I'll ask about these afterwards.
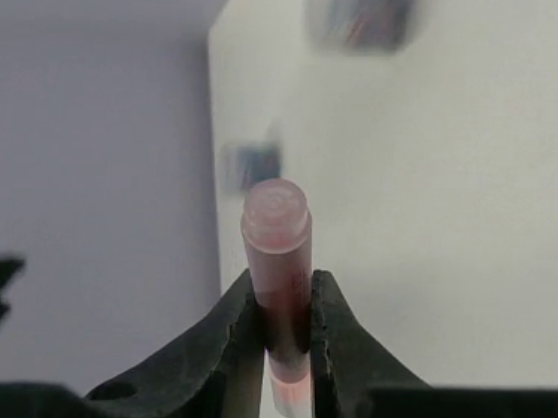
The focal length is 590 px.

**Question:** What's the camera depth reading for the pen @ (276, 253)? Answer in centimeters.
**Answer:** 10.0 cm

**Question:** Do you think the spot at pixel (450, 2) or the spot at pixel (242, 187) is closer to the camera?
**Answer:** The spot at pixel (450, 2)

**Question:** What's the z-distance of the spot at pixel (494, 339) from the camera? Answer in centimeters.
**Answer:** 32.2 cm

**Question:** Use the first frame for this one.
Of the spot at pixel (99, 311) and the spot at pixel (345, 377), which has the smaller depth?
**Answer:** The spot at pixel (345, 377)

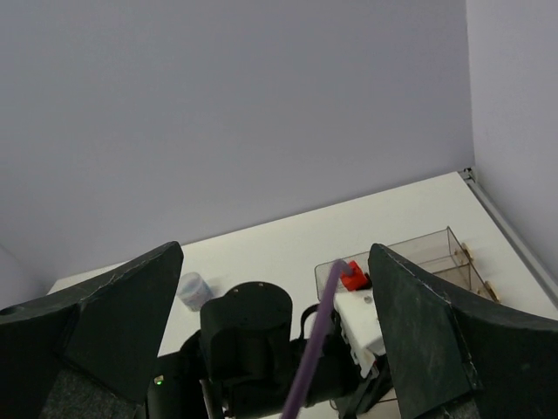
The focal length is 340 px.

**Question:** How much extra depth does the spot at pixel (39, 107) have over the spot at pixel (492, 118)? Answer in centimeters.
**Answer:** 9.3 cm

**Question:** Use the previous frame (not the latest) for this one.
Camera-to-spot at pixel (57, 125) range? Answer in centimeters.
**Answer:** 88.4 cm

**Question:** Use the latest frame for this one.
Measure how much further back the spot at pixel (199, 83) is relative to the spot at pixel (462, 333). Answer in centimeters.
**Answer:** 57.5 cm

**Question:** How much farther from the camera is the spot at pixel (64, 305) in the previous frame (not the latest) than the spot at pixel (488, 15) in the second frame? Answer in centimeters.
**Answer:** 34.8 cm

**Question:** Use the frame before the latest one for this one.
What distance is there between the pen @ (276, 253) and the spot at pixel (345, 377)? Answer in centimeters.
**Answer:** 2.7 cm

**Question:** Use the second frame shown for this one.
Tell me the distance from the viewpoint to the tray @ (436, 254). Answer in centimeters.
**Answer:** 56.7 cm

